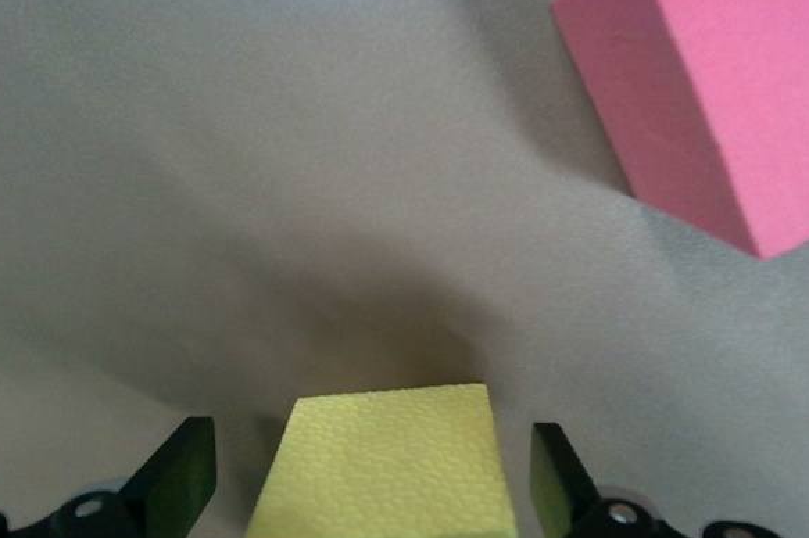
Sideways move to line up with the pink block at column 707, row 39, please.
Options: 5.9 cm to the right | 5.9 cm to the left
5.9 cm to the right
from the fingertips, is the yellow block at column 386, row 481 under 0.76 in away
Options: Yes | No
No
